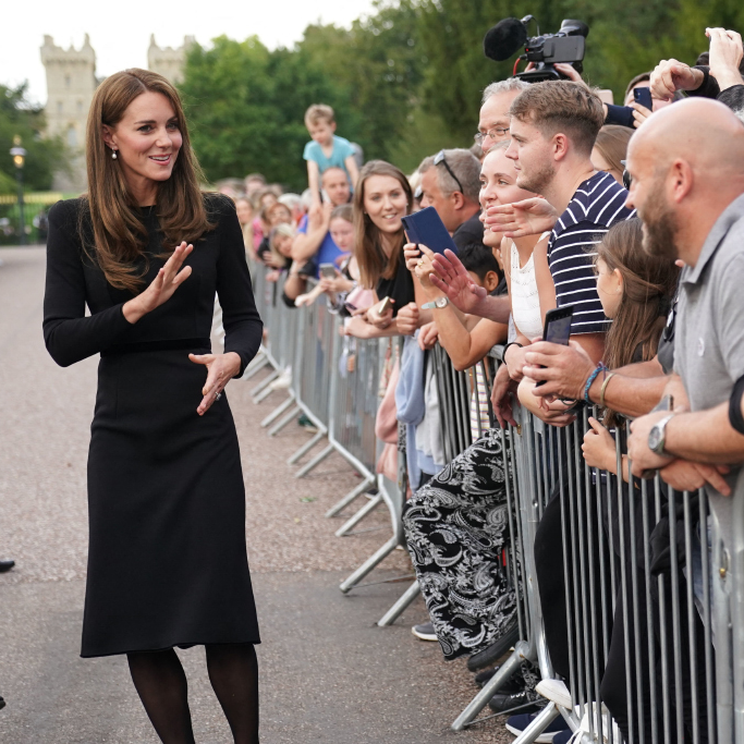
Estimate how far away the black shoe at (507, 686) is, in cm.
492.2
